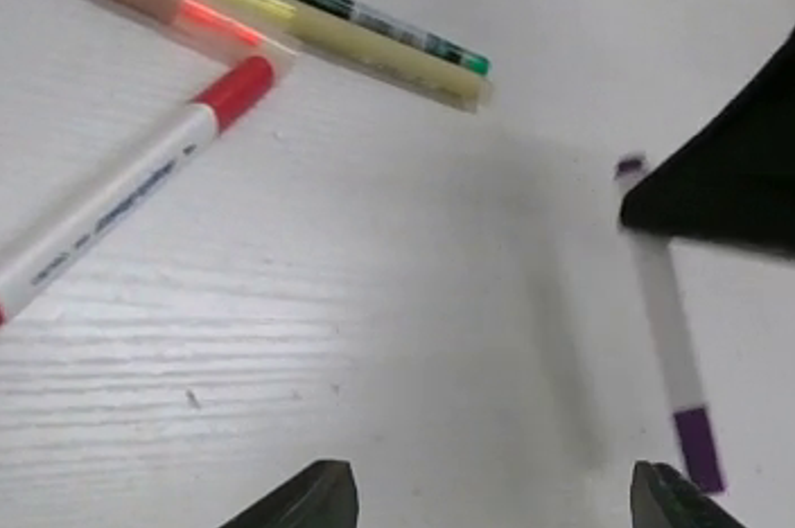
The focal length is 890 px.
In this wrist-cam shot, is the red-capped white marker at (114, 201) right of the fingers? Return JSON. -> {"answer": false}
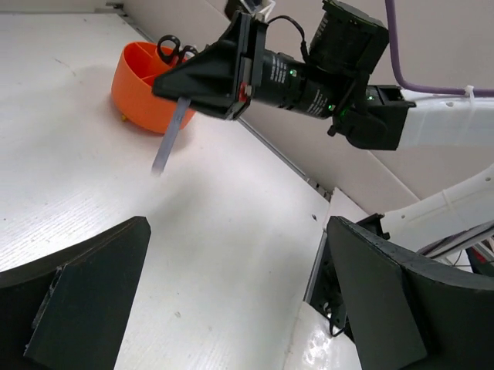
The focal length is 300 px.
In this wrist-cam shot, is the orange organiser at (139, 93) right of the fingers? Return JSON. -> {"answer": false}
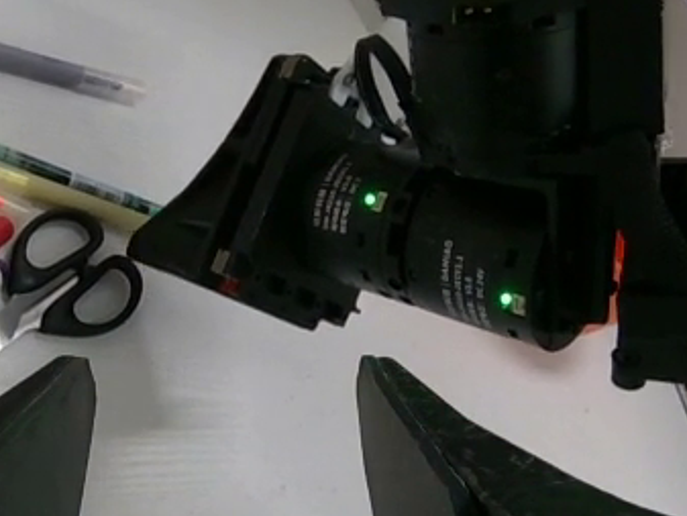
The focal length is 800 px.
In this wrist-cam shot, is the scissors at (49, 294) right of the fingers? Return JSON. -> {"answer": false}
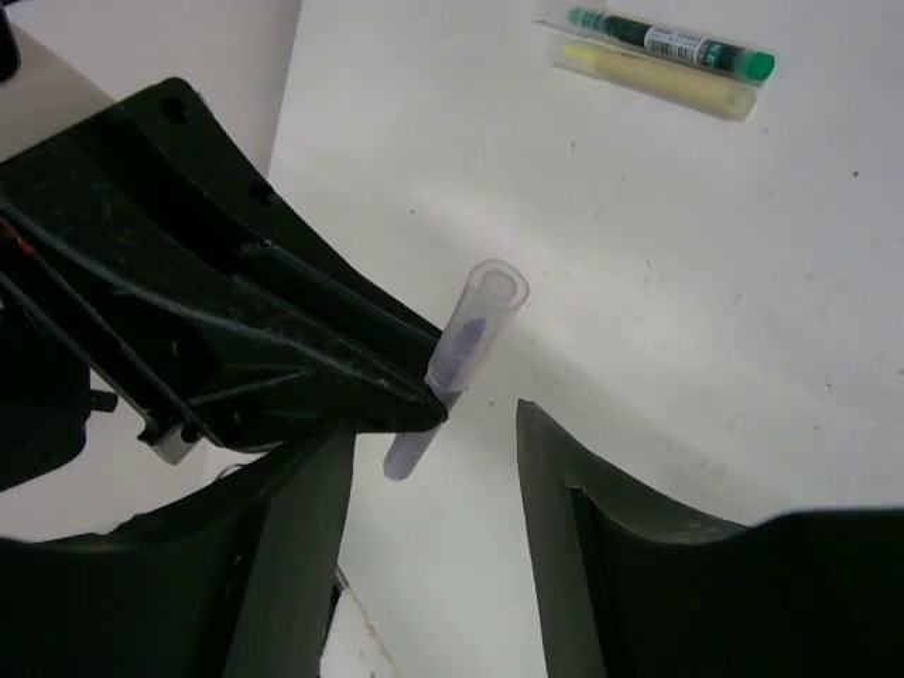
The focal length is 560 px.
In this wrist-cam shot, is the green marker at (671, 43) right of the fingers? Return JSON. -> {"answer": true}
